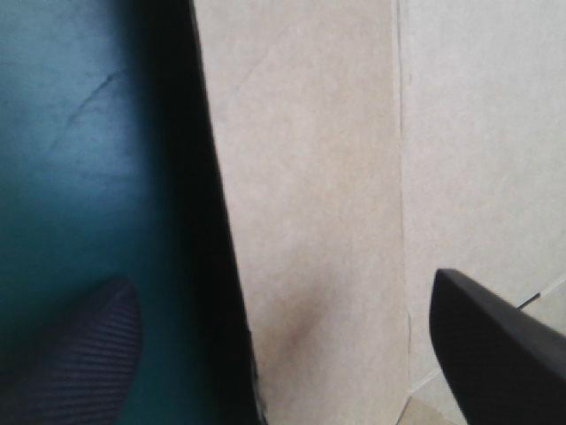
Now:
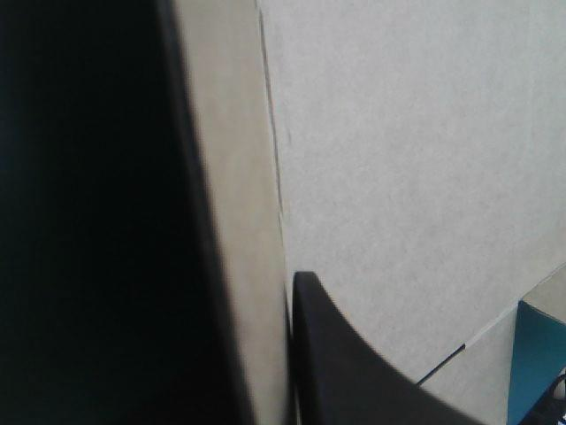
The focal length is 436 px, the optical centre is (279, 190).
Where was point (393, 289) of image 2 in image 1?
[482, 226]
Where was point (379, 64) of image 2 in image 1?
[480, 23]
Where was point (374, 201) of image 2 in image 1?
[470, 143]
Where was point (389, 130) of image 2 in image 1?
[485, 81]
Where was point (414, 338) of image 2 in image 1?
[497, 276]
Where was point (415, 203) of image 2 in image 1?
[502, 150]
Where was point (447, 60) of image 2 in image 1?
[531, 25]
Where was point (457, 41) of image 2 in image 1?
[540, 9]
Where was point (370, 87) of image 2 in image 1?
[471, 42]
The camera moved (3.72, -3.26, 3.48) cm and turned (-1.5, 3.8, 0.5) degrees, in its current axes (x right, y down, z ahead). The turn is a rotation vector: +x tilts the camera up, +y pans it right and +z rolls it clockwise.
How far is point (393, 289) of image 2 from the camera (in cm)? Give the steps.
In image 1: (482, 226)
Lens distortion: small
Without the rotation = (482, 226) rotated by (1.5, -3.8, -0.5) degrees = (448, 212)
Parallax in y = 212 - 289 = -77 px
Pixels from centre = 212 - 190 = 22 px
Depth = (focal length × move down - pixels from centre × move ahead) / parallax = (436 × (-3.26) - 22 × 3.48) / (-77) = (-1421.36 - 76.56) / (-77) = -1497.92 / (-77) = 19.5 cm
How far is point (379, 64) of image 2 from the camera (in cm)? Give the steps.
In image 1: (480, 23)
Lens distortion: small
Without the rotation = (480, 23) rotated by (1.5, -3.8, -0.5) degrees = (446, 13)
Parallax in x = 446 - 379 = 67 px
Pixels from centre = 446 - 279 = 167 px
Depth = (focal length × move right - pixels from centre × move ahead) / parallax = (436 × 3.72 - 167 × 3.48) / 67 = (1621.92 - 581.16) / 67 = 1040.76 / 67 = 15.5 cm
